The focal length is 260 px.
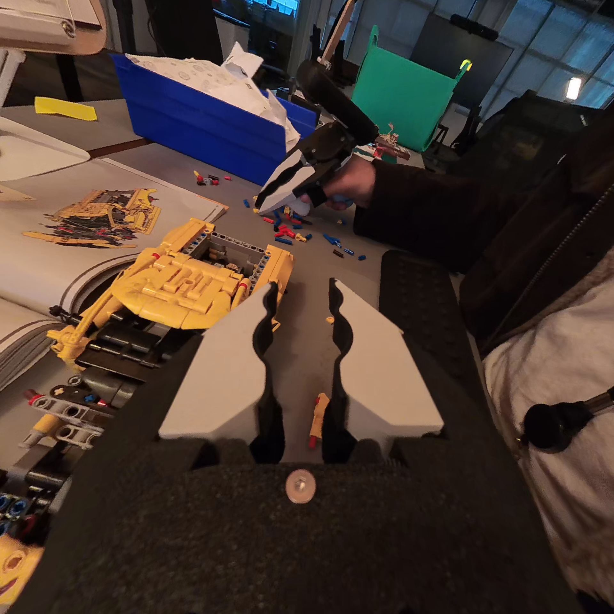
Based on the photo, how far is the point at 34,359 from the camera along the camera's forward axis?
0.566 feet

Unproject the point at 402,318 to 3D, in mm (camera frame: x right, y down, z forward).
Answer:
(107, 13, 289)

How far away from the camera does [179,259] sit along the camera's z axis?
7.25 inches

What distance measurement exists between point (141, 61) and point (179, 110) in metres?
0.096

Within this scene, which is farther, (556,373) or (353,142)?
(353,142)

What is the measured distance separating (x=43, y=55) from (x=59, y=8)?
3.794m

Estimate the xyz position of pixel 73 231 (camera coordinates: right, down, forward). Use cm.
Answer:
(-21.1, -6.8, 23.2)

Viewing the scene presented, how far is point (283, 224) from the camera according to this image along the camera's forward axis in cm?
39.4

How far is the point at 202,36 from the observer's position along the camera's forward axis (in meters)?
1.096

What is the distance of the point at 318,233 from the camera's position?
1.321ft

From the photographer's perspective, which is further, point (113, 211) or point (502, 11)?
point (502, 11)

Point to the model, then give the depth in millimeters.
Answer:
[185,289], 167 millimeters

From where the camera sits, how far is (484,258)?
13.44 inches

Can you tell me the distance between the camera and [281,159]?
0.417 meters

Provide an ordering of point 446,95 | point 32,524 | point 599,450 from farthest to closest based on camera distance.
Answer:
point 446,95 → point 599,450 → point 32,524

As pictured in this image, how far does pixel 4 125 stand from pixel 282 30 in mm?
6589

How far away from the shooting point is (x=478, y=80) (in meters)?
4.504

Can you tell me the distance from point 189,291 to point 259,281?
6.6cm
